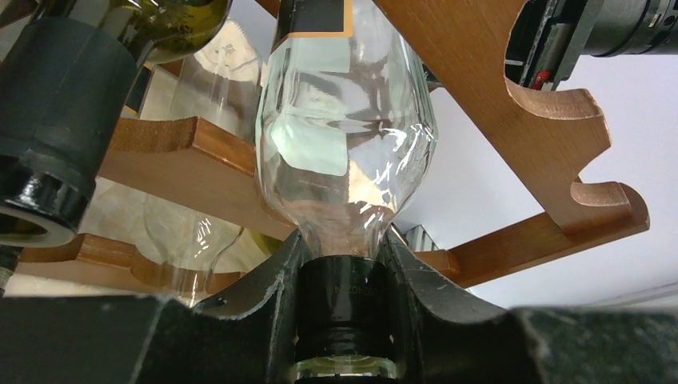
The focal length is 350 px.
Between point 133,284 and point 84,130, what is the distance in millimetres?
150

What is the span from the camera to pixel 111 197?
9.34 inches

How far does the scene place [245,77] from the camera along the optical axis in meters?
0.332

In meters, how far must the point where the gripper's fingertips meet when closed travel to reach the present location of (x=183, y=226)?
0.120

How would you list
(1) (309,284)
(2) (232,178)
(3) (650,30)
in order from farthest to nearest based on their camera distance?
(3) (650,30), (2) (232,178), (1) (309,284)

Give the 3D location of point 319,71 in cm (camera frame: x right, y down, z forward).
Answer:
(-0.8, -4.0, 11.4)

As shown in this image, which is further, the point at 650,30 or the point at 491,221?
the point at 491,221

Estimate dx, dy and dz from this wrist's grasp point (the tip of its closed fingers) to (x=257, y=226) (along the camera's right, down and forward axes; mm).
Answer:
(-40, -3, 11)

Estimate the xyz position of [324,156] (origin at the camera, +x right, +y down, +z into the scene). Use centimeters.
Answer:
(-0.7, -1.2, 11.3)

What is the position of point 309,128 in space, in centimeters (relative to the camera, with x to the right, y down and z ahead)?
(-1.1, -2.1, 11.3)

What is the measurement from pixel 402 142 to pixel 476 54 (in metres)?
0.034

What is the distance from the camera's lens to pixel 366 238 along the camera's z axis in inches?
4.57

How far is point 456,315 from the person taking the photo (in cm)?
6.1

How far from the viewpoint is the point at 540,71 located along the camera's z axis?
220 mm

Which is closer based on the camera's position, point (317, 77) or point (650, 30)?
point (317, 77)

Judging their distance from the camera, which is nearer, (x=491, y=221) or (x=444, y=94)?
(x=444, y=94)

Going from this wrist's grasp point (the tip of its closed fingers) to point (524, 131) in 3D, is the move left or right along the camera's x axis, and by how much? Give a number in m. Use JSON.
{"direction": "right", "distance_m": 0.066}

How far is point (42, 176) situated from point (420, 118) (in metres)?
0.105

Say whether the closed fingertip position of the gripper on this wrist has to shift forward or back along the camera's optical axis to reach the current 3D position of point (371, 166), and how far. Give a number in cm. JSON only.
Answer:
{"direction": "back", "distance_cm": 3.5}

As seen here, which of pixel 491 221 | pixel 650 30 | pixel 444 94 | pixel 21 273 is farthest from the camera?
pixel 491 221

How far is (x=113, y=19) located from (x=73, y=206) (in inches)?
2.38

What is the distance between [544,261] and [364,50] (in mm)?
190

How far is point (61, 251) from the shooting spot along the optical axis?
0.577ft

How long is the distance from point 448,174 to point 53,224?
0.533 metres

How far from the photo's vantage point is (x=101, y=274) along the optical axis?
191 millimetres

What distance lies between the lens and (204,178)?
12.8 cm

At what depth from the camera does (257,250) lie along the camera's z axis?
11.57 inches
